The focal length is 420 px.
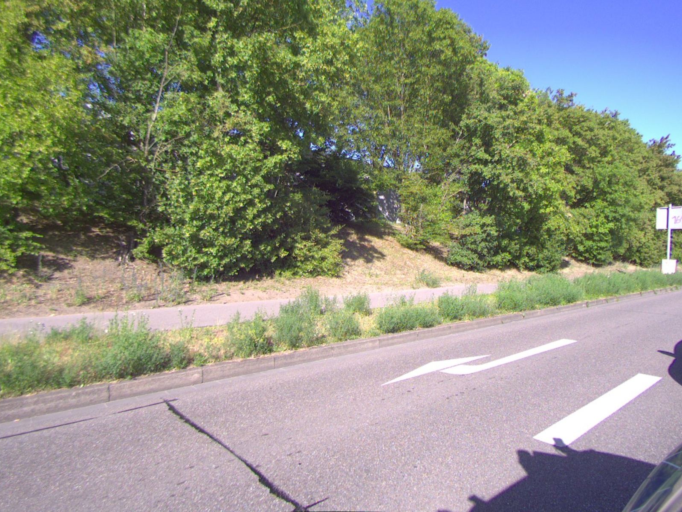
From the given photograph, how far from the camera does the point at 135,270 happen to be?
32.8 ft

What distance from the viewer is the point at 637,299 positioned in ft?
49.2

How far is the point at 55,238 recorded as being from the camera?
10112mm

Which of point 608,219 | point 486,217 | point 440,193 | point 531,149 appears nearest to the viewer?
point 531,149

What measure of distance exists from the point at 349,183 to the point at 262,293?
7.12m

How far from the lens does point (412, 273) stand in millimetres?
15713

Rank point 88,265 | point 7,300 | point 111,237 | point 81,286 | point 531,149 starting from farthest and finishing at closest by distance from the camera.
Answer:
point 531,149 → point 111,237 → point 88,265 → point 81,286 → point 7,300

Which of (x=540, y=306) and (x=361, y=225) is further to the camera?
(x=361, y=225)

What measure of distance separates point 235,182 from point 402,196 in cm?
1126

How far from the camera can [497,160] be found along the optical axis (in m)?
18.4

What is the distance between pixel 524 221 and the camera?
19.4 meters

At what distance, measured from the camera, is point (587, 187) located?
108ft

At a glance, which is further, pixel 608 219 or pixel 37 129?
pixel 608 219

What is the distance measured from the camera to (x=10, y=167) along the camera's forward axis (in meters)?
7.72

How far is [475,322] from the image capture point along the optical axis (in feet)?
29.2

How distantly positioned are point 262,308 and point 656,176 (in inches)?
1508

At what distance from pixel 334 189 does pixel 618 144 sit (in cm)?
2221

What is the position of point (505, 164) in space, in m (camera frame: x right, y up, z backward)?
(6.43, 3.46, -16.62)

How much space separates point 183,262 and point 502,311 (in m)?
7.54

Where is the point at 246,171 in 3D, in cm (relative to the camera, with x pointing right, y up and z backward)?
(-242, 207, -1075)

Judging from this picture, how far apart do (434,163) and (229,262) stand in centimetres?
1455

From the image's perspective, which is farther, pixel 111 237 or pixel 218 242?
pixel 111 237

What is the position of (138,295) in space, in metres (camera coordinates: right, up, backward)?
(-4.17, -0.77, -8.67)
